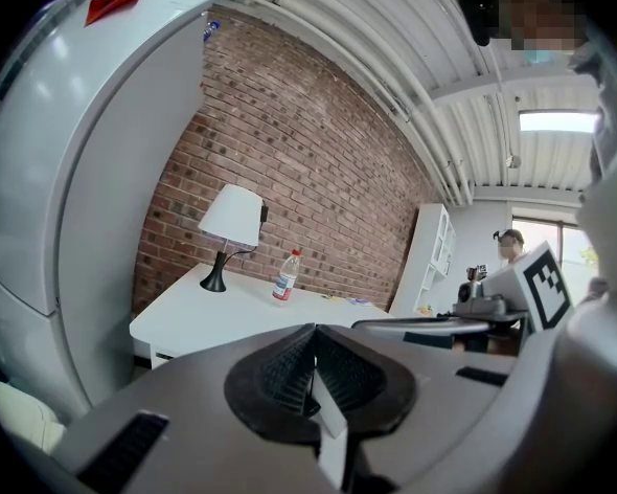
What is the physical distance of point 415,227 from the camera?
1607 mm

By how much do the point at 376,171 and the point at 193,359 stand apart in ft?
5.136

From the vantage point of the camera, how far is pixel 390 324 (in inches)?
4.18

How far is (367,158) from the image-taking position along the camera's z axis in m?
1.192

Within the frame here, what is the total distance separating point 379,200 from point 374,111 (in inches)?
35.67

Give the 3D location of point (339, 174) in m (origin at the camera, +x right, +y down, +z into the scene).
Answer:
(0.223, -0.532, 1.078)

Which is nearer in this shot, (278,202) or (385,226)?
(278,202)

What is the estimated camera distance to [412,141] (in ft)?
4.871

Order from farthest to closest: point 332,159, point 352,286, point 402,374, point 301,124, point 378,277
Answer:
point 378,277 > point 352,286 > point 332,159 > point 301,124 > point 402,374

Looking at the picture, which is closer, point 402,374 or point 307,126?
point 402,374

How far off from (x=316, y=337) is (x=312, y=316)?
563 millimetres

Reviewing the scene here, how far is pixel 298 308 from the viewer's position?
66.1 centimetres

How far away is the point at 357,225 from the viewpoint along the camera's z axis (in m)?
1.227

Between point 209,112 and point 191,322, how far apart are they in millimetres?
1004

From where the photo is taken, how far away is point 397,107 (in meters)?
1.091

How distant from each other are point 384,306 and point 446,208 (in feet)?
7.573

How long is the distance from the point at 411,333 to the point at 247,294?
2.030 ft

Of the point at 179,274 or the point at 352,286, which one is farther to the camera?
the point at 352,286

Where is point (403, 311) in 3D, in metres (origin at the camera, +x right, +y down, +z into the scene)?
(0.999, 0.690, 1.456)

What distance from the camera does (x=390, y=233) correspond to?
1.469m

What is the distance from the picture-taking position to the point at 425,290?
150.6 centimetres

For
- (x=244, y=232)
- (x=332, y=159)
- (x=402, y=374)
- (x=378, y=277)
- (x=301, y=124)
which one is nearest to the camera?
(x=402, y=374)

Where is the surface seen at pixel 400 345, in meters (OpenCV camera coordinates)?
(0.046, 0.051, 0.066)
